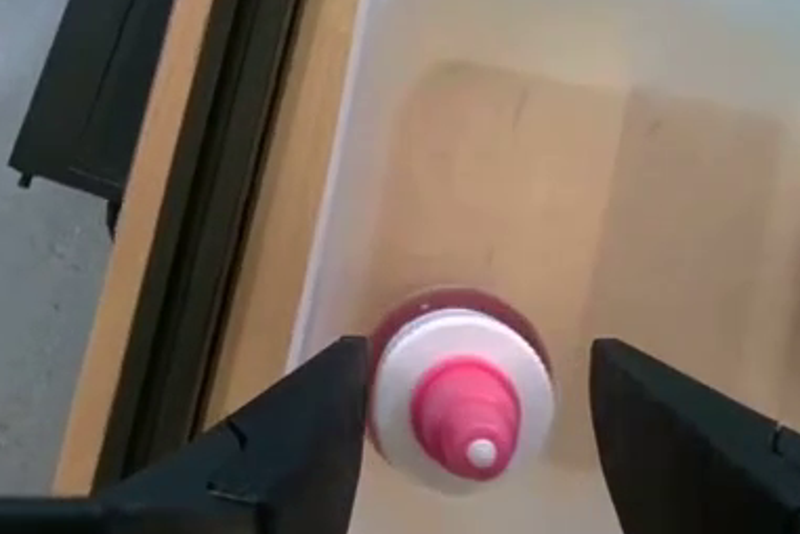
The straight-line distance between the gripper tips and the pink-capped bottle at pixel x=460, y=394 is 1.8cm.
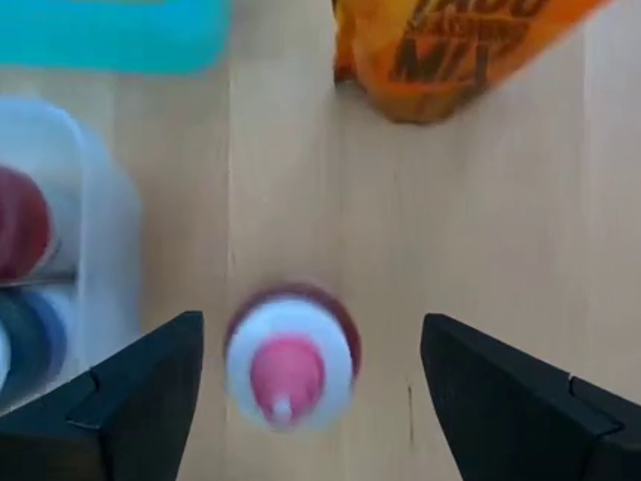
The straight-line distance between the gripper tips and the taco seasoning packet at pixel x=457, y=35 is 9.2cm.
